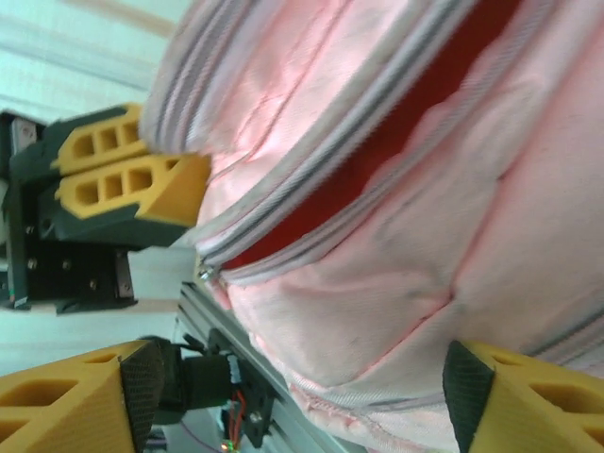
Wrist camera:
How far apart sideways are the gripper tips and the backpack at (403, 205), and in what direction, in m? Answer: 0.023 m to the right
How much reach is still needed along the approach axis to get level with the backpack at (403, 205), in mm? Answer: 15 mm
